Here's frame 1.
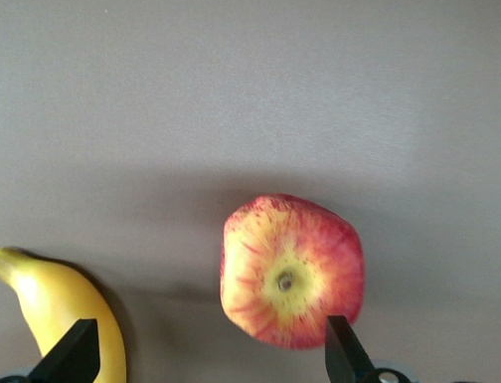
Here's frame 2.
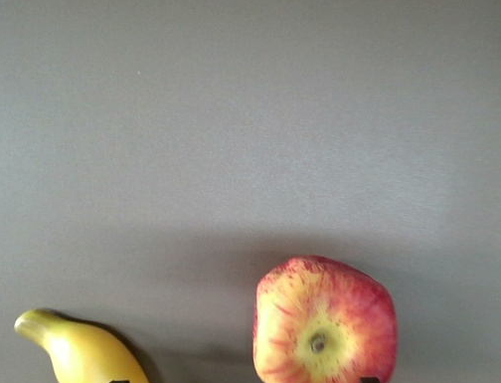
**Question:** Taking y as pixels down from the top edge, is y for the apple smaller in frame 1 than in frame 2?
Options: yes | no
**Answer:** yes

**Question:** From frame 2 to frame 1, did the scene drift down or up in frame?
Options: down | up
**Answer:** up

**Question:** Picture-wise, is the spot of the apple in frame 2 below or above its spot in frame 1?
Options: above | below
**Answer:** below

